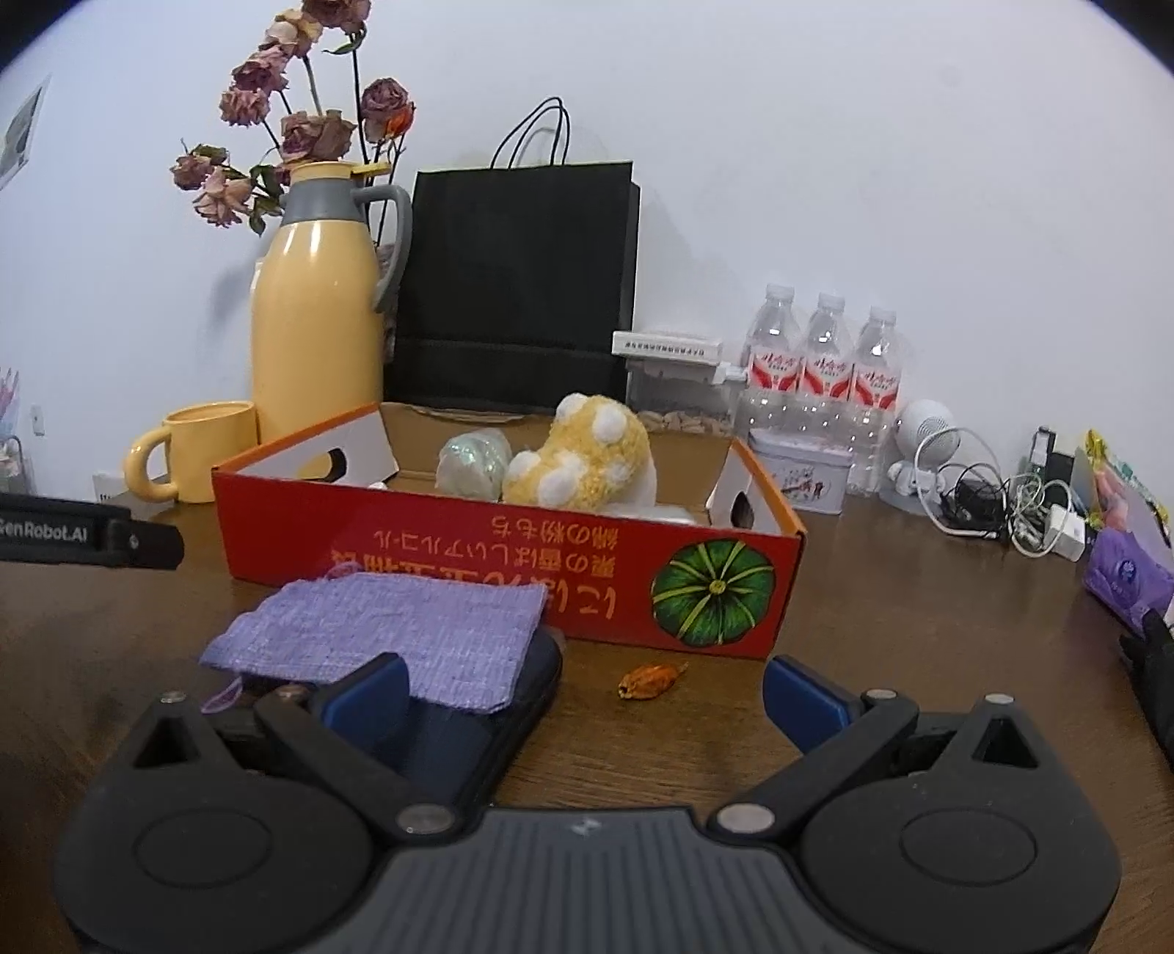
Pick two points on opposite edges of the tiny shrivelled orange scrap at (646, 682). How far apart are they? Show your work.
True size ~ 2.8 cm
Edges: (617, 685), (679, 679)
Size in the image = sqrt((679 - 617)**2 + (685 - 679)**2) = 62 px
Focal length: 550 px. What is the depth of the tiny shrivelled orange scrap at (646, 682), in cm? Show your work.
Depth = focal length * true size / size in the image = 550 * 2.8 / 62 = 24.8 cm
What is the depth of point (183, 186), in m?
0.459
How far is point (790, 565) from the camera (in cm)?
24.2
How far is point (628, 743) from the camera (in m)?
0.206
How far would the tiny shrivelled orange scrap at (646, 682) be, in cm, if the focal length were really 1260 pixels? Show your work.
Depth = focal length * true size / size in the image = 1260 * 2.8 / 62 = 56.9 cm
